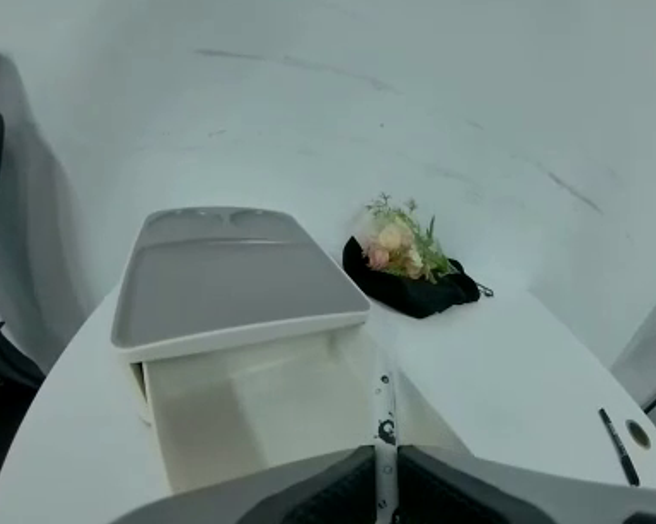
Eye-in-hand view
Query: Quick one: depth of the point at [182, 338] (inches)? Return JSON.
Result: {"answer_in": 6.1}
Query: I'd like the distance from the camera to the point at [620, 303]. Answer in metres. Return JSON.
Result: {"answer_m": 0.697}
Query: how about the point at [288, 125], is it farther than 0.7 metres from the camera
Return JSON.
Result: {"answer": false}
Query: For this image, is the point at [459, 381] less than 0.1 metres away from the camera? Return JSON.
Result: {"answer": false}
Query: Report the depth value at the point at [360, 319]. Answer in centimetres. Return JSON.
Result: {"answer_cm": 21.8}
